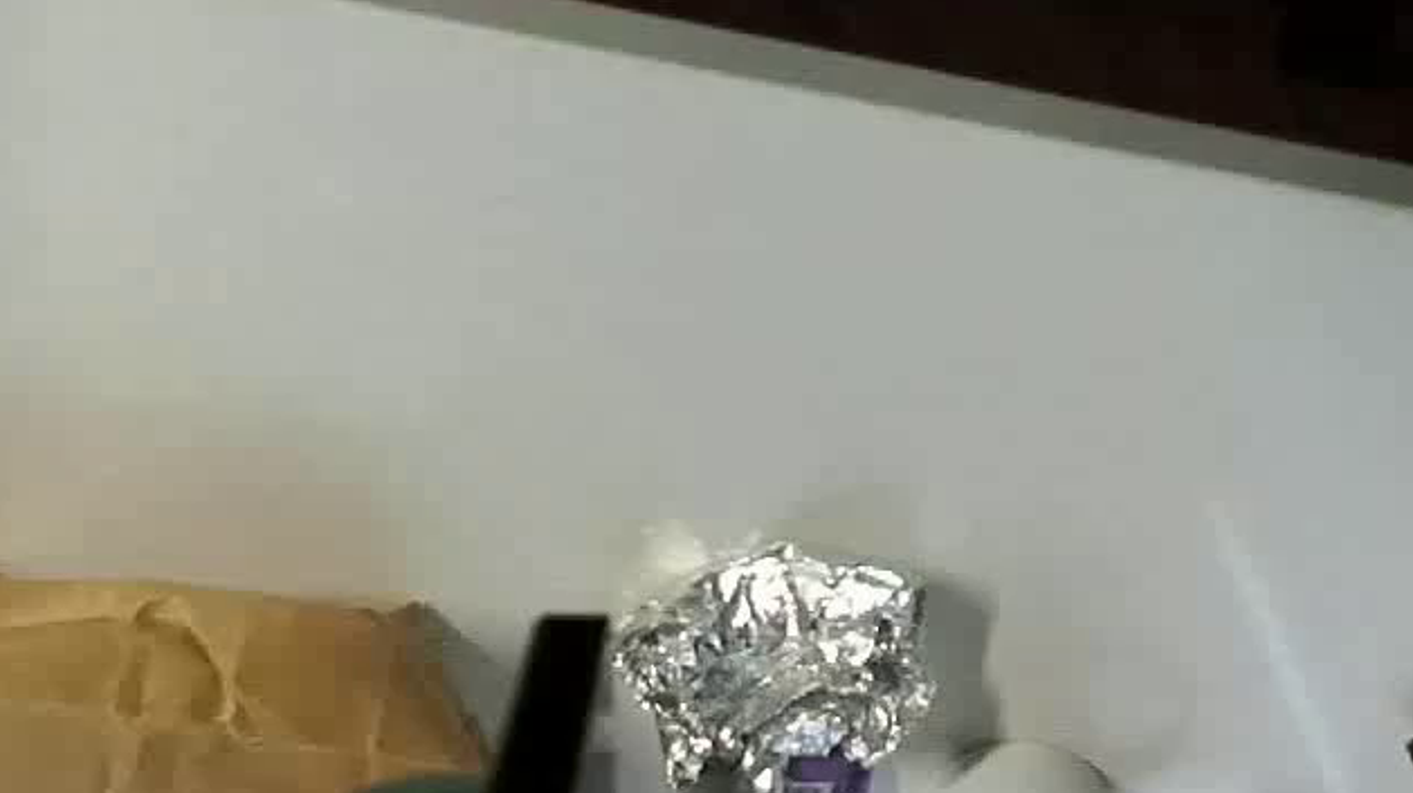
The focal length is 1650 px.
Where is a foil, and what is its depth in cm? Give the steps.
Location: (776, 666)
Endpoints: (661, 729), (920, 604)
Apparent size = √((920 - 661)² + (729 - 604)²) = 288 px
Physical size ≈ 9.5 cm
Depth = focal length · physical size / apparent size = 1650 · 9.5 / 288 = 54.4 cm
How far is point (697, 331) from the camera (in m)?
0.486
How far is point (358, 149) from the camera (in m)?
0.453
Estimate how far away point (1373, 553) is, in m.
0.535
